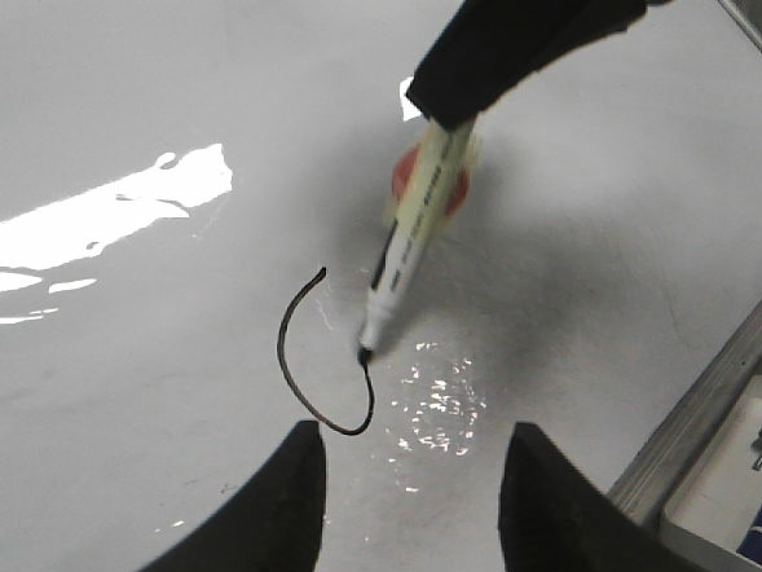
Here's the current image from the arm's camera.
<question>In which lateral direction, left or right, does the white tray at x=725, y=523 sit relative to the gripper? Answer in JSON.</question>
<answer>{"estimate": "right"}</answer>
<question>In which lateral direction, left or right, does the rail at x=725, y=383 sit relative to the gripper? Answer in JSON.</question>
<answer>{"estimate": "right"}</answer>
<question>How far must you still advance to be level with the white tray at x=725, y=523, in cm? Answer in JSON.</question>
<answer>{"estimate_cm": 27.0}</answer>
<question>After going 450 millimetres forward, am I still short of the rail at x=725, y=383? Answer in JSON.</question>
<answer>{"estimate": false}</answer>
